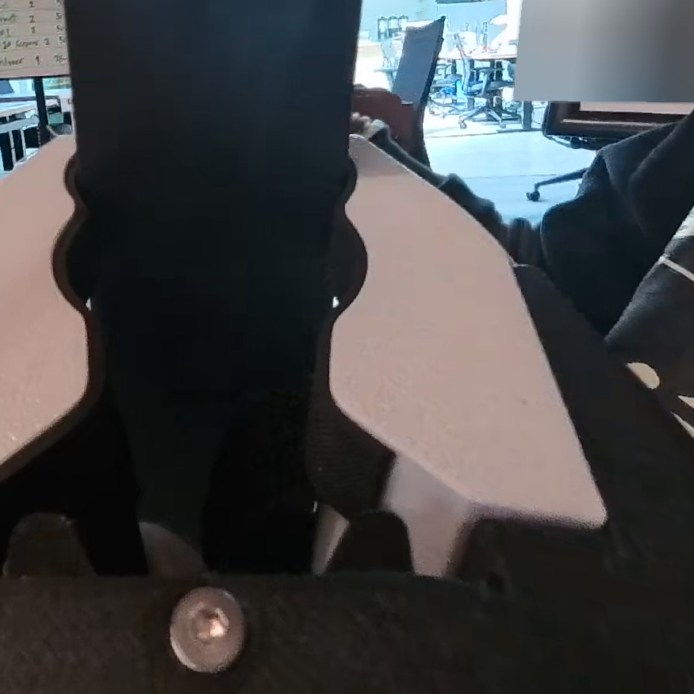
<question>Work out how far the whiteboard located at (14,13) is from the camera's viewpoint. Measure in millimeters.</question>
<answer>around 1306 millimeters</answer>
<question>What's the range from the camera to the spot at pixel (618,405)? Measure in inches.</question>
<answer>around 3.2 inches</answer>
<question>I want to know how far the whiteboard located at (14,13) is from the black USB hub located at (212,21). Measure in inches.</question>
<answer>around 64.6 inches</answer>
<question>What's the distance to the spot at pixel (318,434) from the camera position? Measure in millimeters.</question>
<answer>around 82 millimeters</answer>
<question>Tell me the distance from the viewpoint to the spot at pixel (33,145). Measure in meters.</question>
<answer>around 3.688 meters</answer>
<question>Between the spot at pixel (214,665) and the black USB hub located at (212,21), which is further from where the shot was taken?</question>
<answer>the black USB hub located at (212,21)</answer>
